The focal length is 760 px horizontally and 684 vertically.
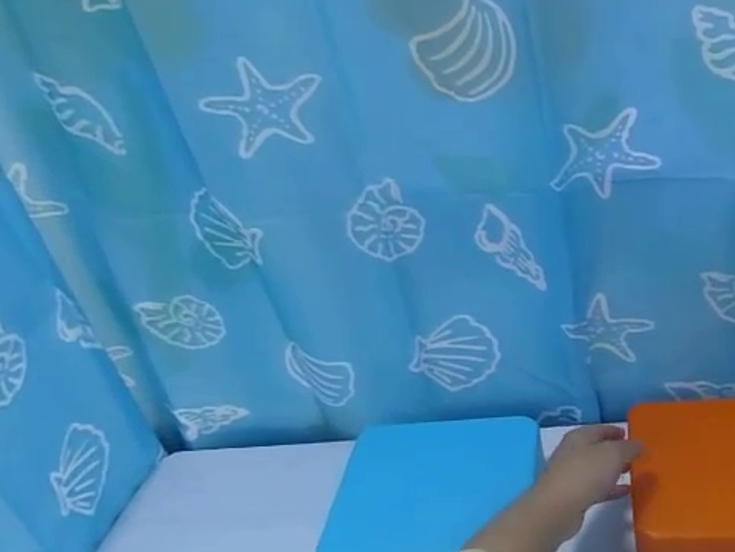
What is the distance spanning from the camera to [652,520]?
58.9 centimetres

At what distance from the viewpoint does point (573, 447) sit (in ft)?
1.832

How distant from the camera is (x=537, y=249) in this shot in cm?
71.4

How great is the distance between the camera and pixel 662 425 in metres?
0.669

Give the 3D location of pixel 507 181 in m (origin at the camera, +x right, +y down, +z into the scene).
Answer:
(0.128, -0.097, 0.687)

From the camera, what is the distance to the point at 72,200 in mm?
837

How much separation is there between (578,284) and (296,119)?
0.309 metres

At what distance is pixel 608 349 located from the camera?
754 millimetres

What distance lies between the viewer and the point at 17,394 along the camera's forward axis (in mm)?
703

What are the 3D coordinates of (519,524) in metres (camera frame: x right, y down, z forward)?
(0.104, 0.190, 0.509)

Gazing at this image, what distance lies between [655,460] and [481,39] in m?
0.427

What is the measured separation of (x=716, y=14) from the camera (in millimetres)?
568

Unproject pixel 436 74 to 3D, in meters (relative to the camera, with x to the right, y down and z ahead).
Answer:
(0.060, -0.191, 0.656)

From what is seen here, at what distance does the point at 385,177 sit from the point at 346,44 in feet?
0.431

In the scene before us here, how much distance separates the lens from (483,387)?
2.700ft

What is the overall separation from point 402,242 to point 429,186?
0.222 ft
